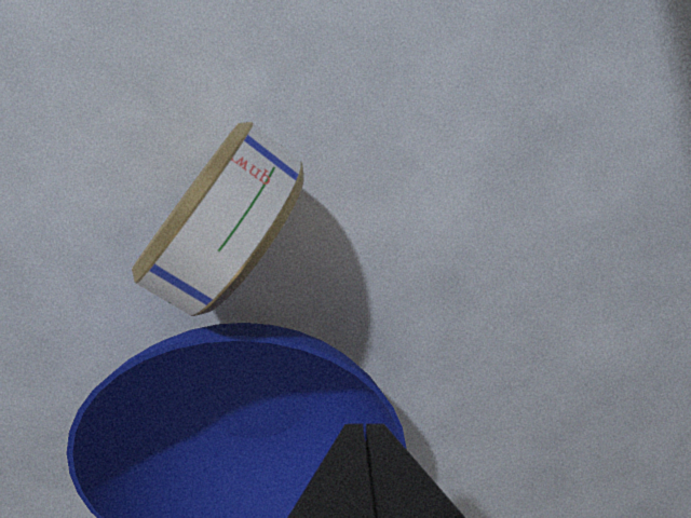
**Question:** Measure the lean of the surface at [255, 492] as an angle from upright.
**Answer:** 44°.

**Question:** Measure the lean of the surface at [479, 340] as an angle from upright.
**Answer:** 90°.

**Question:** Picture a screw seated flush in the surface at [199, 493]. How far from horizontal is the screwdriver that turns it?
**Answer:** 37°.

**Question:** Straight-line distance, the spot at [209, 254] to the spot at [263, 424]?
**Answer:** 19 cm.

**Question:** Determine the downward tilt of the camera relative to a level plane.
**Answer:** 63°.

